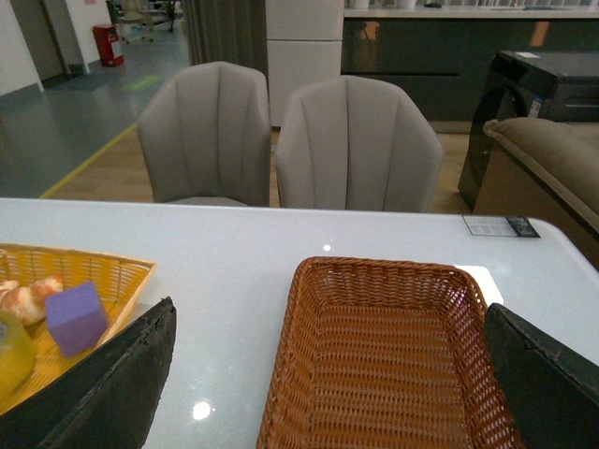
| the point at (x=51, y=271) z distance from camera | 58 cm |
| distance camera to the basket located at (x=374, y=365) | 48 cm |
| estimated depth of the point at (x=463, y=329) | 50 cm |
| direct distance the point at (x=134, y=263)–the basket located at (x=374, y=365) | 38 cm |
| d(the point at (x=404, y=97), the point at (x=297, y=342)) | 80 cm |
| est. distance the point at (x=360, y=348) to the point at (x=463, y=329) | 14 cm |
| depth at the point at (x=239, y=340) | 52 cm |
| the point at (x=404, y=97) camera range | 102 cm |
